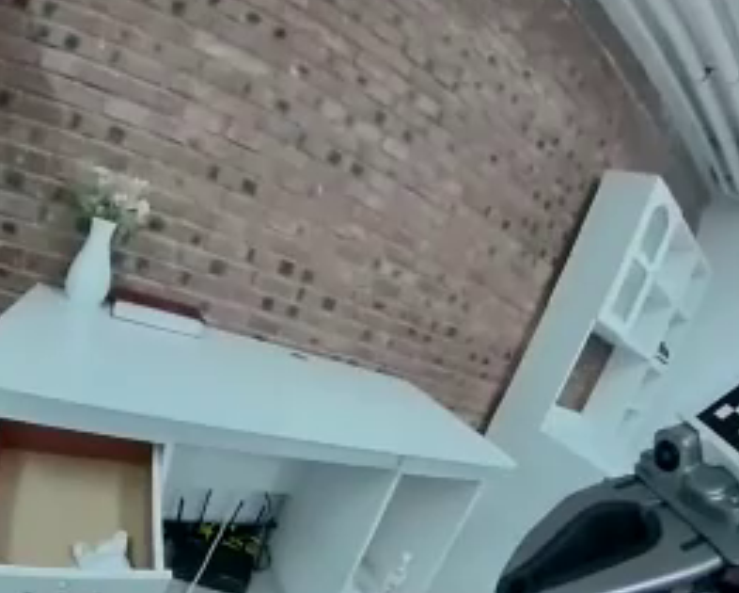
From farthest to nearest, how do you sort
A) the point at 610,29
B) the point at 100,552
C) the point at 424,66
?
1. the point at 610,29
2. the point at 424,66
3. the point at 100,552

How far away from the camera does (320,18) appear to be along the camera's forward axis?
4.187ft

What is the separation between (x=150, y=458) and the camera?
749mm

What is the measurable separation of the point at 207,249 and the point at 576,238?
173.3 centimetres

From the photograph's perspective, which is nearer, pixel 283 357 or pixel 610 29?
pixel 283 357

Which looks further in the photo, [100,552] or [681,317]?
[681,317]

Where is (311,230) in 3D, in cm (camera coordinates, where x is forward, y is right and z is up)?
(143.1, -19.0, 22.1)

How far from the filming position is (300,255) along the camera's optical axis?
1428mm

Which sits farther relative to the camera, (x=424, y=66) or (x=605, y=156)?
(x=605, y=156)

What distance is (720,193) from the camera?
268.9cm

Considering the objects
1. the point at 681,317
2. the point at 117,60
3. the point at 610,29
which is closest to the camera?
the point at 117,60

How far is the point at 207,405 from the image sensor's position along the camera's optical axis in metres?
0.784

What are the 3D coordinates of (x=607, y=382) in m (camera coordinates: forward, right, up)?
(2.348, 1.474, -0.484)

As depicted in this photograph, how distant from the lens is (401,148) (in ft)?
4.951

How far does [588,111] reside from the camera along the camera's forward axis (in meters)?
1.907

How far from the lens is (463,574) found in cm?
174.7

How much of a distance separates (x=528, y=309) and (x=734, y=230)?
2.008 metres

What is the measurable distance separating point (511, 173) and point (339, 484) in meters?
1.413

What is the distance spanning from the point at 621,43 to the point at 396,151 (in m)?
1.502

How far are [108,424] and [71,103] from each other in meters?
0.888

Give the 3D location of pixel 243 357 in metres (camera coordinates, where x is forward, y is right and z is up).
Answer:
(1.175, -0.355, -0.162)

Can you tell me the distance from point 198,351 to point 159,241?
37.6cm

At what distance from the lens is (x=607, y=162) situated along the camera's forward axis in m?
2.056
